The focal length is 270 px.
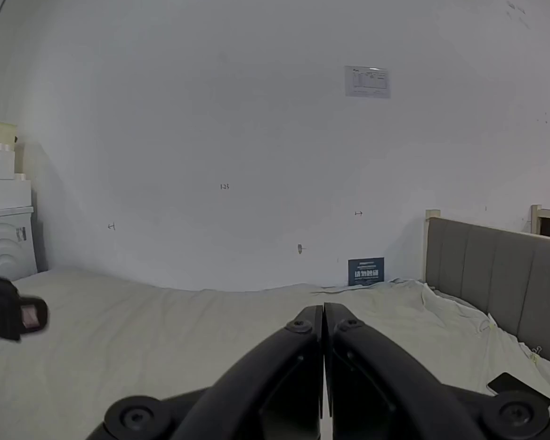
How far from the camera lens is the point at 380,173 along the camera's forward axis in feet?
3.766

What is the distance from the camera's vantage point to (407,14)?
1.028 meters

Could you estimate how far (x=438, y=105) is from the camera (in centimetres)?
108.2

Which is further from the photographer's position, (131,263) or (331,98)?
(131,263)

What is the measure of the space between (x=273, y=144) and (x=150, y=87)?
715 millimetres

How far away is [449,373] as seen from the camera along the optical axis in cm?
45.5

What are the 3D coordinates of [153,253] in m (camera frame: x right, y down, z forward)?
(-0.606, 0.172, 1.256)

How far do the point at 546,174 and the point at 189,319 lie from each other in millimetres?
2079

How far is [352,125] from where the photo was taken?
1133mm

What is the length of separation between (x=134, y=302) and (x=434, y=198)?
1.416 m

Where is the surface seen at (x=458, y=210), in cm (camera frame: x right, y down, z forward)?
(91.8, -3.2, 113.3)

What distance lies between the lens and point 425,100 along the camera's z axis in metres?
1.085

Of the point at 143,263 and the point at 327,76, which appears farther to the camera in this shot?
the point at 143,263

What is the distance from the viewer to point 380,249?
3.884 feet

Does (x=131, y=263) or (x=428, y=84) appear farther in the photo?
(x=131, y=263)

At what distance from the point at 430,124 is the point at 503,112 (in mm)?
549

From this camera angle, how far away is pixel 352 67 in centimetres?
109.8

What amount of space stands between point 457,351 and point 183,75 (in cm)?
152.6

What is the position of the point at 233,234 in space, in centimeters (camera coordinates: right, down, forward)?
(-19.1, 6.5, 121.9)

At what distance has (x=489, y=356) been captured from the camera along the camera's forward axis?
450mm

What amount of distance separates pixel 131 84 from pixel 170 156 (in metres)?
0.481
